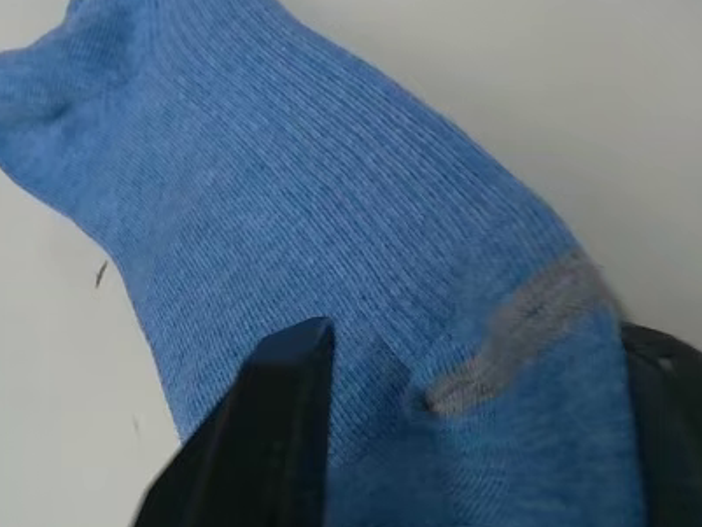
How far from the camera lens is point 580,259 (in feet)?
0.307

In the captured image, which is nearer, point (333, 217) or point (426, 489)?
point (426, 489)

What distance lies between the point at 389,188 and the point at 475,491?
0.049 metres

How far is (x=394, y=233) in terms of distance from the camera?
0.110 m

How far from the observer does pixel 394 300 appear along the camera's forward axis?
0.350 feet

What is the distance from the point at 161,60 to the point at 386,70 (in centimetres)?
6.8

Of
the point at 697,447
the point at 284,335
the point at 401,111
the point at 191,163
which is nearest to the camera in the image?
the point at 697,447

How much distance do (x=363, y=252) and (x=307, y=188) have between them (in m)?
0.020

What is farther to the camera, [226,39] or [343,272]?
[226,39]

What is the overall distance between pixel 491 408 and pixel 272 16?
0.336 ft

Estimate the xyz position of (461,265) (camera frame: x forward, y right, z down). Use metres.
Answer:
(0.101, 0.016, 0.000)

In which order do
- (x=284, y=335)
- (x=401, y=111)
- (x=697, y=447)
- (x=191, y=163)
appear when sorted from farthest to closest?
(x=191, y=163)
(x=401, y=111)
(x=284, y=335)
(x=697, y=447)

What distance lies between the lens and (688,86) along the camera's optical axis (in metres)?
0.102

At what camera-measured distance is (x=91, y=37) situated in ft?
0.608

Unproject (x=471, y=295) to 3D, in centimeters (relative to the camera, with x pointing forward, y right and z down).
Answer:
(9.8, 1.7, 0.5)

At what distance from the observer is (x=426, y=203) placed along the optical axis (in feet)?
0.354

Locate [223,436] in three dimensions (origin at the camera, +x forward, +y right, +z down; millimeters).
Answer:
(69, -13, 17)

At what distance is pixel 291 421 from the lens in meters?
0.070

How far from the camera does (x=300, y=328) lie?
0.097 metres

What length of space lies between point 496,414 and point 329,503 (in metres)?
0.030

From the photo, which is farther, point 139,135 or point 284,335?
point 139,135

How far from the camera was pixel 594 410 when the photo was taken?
3.14 inches

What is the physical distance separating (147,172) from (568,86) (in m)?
0.097
